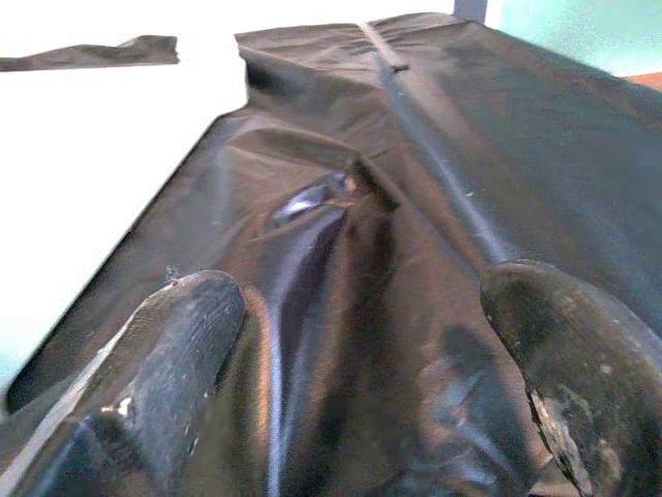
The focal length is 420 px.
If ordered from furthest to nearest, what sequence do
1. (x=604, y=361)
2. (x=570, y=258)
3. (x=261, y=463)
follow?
(x=570, y=258), (x=261, y=463), (x=604, y=361)

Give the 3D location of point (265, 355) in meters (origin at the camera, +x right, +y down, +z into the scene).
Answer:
(-0.017, 0.029, 0.110)

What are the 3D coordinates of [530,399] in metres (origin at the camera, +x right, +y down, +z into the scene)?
(0.040, 0.031, 0.084)

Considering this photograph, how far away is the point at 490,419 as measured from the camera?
0.329 ft

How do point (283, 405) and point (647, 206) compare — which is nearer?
point (283, 405)

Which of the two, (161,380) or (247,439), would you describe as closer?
(161,380)

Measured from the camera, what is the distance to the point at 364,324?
126mm

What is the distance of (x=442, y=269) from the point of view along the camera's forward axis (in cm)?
13.6

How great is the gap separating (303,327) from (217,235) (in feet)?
0.200

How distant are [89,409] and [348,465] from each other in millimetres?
61

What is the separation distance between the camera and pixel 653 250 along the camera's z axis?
15.0cm

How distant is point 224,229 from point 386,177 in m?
0.074

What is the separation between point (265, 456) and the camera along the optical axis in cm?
9.4

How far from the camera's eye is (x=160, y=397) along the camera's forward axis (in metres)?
0.063

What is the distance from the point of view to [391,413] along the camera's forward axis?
0.103 metres

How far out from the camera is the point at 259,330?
4.52 inches

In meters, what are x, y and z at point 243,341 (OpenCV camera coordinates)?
(-0.023, 0.026, 0.111)

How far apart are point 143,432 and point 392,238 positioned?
110mm

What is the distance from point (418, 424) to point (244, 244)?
0.280 feet

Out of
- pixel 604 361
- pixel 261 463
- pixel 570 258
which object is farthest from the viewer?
pixel 570 258

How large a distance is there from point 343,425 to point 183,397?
1.89 inches

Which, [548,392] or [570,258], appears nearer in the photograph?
[548,392]

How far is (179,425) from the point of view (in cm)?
6.7
